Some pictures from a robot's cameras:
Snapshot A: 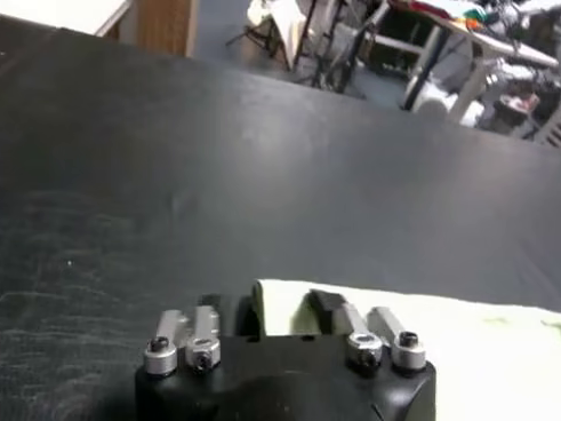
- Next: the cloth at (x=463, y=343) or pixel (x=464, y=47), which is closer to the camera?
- the cloth at (x=463, y=343)
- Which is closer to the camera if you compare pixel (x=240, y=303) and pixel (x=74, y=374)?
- pixel (x=74, y=374)
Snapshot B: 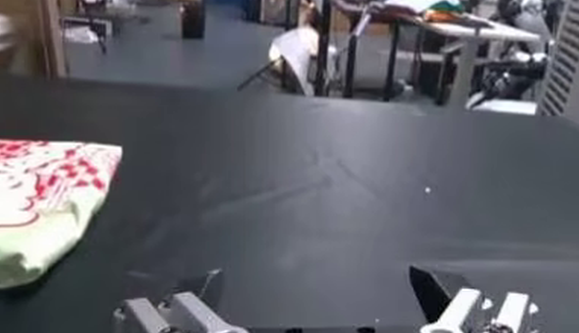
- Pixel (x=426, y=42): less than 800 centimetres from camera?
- yes
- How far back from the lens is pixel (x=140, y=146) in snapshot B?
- about 58.5 centimetres
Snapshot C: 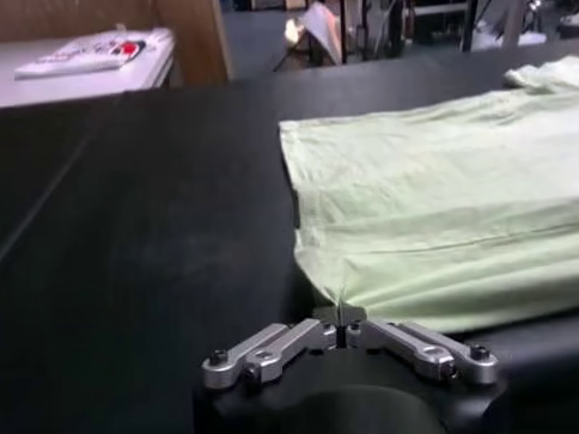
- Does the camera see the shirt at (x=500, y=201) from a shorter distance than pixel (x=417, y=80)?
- yes
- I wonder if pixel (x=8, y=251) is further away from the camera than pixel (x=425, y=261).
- yes
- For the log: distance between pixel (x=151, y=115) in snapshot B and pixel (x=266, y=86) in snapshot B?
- about 319.9 centimetres
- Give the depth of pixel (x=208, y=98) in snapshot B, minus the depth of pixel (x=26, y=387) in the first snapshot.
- 60.5 centimetres
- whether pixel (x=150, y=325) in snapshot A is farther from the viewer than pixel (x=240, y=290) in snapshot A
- no
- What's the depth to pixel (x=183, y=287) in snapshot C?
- about 28.6 centimetres
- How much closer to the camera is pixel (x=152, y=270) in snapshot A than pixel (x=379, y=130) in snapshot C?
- 22.1 centimetres
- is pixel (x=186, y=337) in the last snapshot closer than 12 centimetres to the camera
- no
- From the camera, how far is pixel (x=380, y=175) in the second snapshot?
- about 55.7 centimetres
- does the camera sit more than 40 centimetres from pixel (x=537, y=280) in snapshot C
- no
